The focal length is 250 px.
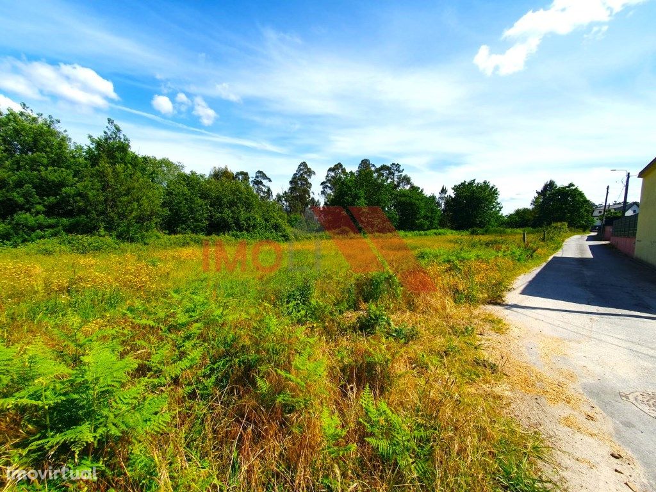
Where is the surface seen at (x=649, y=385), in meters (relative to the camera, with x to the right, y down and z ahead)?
(4.00, 1.73, 3.12)

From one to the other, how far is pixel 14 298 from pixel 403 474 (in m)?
6.78

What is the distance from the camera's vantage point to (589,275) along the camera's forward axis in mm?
9711

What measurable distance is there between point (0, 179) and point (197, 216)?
11.1 metres

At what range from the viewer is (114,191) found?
16.6m

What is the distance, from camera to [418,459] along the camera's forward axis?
2.00m

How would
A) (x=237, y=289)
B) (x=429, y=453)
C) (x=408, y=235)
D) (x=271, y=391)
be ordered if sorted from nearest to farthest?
(x=429, y=453)
(x=271, y=391)
(x=237, y=289)
(x=408, y=235)

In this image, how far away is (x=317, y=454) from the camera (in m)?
2.02

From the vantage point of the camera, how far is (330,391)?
2.64m

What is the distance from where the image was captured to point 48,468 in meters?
1.58

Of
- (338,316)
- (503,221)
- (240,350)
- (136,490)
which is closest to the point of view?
(136,490)

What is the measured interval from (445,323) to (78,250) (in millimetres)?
17408

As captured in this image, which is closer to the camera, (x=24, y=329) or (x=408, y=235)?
(x=24, y=329)

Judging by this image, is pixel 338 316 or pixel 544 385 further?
pixel 338 316

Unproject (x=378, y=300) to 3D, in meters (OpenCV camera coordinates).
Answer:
(1.10, 1.19, 5.50)

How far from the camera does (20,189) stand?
48.0 feet

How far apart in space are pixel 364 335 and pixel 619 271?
42.5 feet

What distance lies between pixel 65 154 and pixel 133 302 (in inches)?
780

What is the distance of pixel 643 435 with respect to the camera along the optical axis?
2375 millimetres

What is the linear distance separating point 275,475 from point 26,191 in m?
22.2

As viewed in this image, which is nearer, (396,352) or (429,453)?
(429,453)

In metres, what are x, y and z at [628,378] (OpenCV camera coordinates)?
(3.92, 1.72, 3.27)

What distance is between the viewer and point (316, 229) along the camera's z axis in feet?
69.6
